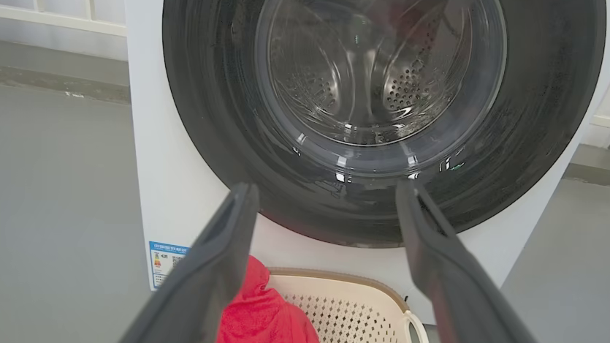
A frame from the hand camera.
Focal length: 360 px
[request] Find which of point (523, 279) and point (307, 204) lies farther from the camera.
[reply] Point (523, 279)
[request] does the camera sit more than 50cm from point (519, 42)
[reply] No
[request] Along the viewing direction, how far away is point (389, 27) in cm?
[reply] 40.0cm
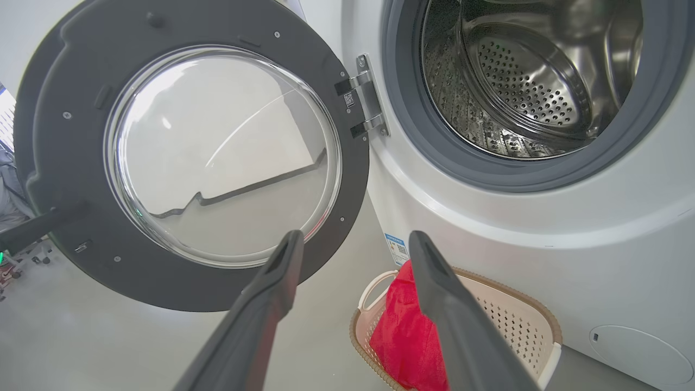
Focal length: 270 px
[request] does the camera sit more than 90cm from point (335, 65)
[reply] No
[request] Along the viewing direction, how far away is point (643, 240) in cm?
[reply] 25.1cm
